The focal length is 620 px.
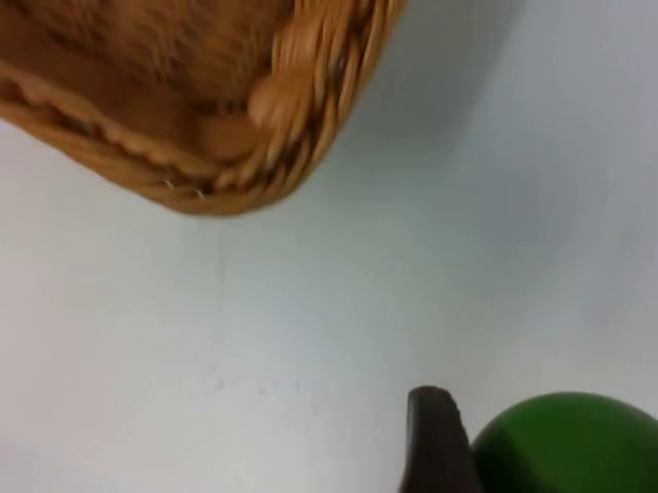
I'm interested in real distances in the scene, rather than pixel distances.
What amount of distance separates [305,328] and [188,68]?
0.099 metres

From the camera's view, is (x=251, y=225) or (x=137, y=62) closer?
(x=137, y=62)

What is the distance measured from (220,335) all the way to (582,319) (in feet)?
0.449

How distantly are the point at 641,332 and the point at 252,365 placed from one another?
149mm

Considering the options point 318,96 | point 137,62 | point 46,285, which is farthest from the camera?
point 46,285

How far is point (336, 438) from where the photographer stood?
23.7cm

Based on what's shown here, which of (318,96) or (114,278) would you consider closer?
(318,96)

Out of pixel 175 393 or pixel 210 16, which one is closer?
pixel 210 16

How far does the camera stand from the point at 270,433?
23.5 centimetres

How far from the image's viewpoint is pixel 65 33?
20.2cm

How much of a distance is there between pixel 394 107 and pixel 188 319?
0.108 meters

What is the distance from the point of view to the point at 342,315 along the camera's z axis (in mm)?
234

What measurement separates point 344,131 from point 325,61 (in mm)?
64

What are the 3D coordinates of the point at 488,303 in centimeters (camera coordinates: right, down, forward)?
(6.1, 1.5, 23.7)

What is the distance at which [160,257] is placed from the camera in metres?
0.226

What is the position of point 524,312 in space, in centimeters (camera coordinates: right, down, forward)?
(7.5, 1.8, 23.9)

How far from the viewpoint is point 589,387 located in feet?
0.798

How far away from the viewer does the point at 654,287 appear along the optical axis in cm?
24.2

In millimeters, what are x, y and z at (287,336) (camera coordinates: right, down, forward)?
(-15, 27, 233)

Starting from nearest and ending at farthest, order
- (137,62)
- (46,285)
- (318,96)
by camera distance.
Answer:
(318,96) → (137,62) → (46,285)

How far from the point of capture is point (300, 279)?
231mm

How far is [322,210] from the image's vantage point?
230 millimetres
